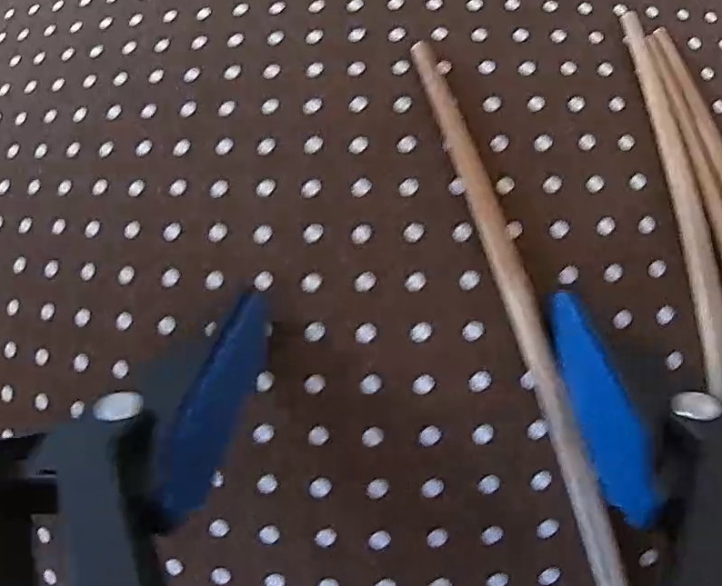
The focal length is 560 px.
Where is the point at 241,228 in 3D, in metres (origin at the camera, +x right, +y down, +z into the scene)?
(-0.026, -0.013, 0.121)

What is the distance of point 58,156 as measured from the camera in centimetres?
12.9

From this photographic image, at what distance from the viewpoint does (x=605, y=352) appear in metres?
0.091

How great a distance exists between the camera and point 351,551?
104mm

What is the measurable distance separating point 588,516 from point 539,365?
34 millimetres

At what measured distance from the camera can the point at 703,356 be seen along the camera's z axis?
11.0 centimetres

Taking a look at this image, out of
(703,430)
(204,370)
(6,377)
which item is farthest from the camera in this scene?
(6,377)

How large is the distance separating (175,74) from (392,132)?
2.36 inches

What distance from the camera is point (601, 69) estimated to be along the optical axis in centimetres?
12.9

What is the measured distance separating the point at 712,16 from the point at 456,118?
0.308ft

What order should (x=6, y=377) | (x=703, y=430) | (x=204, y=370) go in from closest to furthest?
1. (x=703, y=430)
2. (x=204, y=370)
3. (x=6, y=377)

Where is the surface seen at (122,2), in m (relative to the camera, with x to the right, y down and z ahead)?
(-0.074, -0.082, 0.142)

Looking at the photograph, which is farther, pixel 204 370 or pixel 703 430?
pixel 204 370

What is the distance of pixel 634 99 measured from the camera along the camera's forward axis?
125mm

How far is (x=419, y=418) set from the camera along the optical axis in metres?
0.109

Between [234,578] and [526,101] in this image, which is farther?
[526,101]

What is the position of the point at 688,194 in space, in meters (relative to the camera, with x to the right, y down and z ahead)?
(0.077, -0.020, 0.116)

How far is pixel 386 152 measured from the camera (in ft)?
0.406

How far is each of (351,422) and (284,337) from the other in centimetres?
2.2

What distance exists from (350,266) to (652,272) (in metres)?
0.068

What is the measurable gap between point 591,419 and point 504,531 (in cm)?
3.0

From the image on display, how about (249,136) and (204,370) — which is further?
(249,136)

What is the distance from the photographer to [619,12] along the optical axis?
0.132 meters
